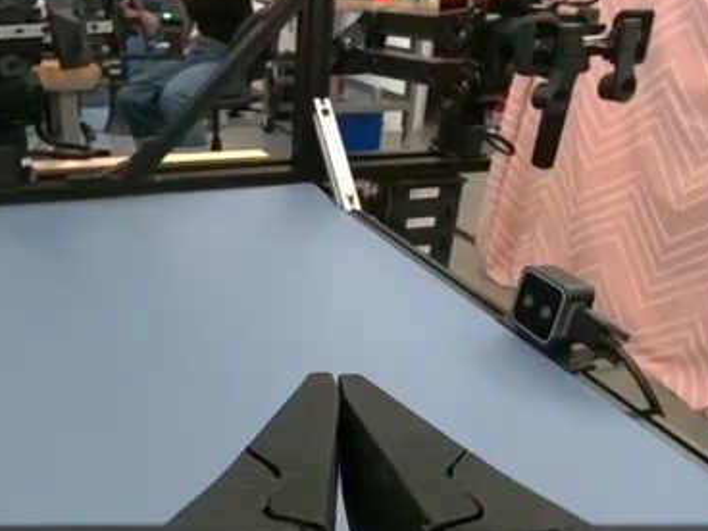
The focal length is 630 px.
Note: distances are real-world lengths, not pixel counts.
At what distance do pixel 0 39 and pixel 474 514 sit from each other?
629 millimetres

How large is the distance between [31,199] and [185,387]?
16.73 inches

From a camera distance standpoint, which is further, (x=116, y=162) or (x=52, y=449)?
(x=116, y=162)

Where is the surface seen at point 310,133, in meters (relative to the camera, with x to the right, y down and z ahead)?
(-0.061, -0.176, 0.842)

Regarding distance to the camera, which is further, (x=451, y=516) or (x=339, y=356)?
(x=339, y=356)

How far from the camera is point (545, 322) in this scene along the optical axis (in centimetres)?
47.8

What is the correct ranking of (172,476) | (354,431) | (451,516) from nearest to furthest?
(451,516) < (354,431) < (172,476)

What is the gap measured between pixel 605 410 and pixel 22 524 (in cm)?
38.4

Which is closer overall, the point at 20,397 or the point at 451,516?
the point at 451,516

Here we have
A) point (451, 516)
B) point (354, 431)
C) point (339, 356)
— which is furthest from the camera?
point (339, 356)

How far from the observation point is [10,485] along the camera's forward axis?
313 mm

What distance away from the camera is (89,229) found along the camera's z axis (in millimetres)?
666

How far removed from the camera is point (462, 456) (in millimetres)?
74

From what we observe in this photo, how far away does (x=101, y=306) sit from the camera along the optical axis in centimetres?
51.0

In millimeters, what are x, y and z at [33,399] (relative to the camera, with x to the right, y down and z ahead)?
(-212, 88, 385)

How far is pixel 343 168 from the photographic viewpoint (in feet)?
2.607

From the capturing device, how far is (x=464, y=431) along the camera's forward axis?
0.414m

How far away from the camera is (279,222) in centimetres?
74.0

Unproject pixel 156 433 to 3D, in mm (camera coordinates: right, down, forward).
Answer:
(-124, 106, 374)

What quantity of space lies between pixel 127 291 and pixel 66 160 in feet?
0.981

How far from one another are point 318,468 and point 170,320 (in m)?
0.462

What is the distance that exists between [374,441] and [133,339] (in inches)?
17.06

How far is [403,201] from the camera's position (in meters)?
0.961
